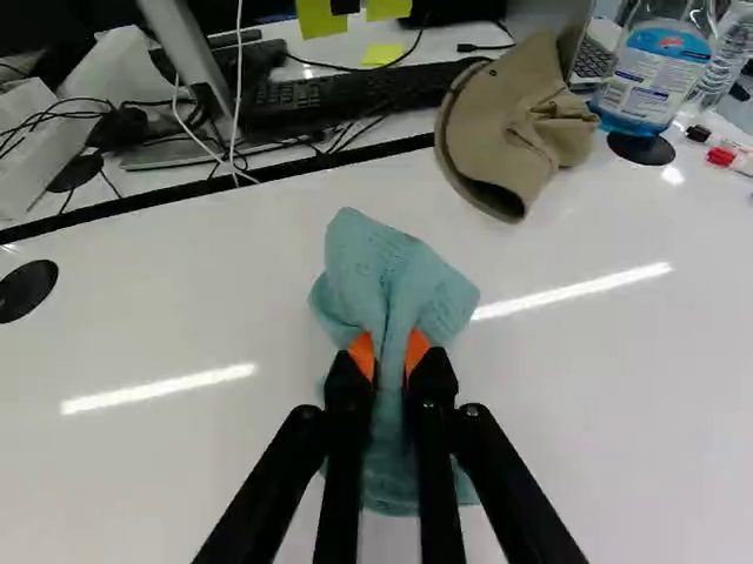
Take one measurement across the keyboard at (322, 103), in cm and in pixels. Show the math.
Physical span ≈ 31.5 cm
Endpoints: (241, 113), (448, 89)
Span in pixels = √((448 − 241)² + (113 − 89)²) = 208 px
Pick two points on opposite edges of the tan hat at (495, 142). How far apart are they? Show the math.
Physical span ≈ 21.8 cm
Endpoints: (444, 169), (580, 98)
Span in pixels = √((580 − 444)² + (169 − 98)²) = 153 px
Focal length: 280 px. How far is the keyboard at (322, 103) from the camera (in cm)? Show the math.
Depth = focal length × physical span ÷ span in pixels = 280 × 31.5 ÷ 208 = 42.4 cm
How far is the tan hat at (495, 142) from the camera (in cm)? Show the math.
Depth = focal length × physical span ÷ span in pixels = 280 × 21.8 ÷ 153 = 39.9 cm
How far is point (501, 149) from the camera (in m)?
0.360
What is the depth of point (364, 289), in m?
0.152
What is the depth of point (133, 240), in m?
0.347
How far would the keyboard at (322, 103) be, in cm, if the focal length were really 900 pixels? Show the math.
Depth = focal length × physical span ÷ span in pixels = 900 × 31.5 ÷ 208 = 136.3 cm
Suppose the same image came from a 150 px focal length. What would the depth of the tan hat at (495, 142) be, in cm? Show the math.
Depth = focal length × physical span ÷ span in pixels = 150 × 21.8 ÷ 153 = 21.4 cm
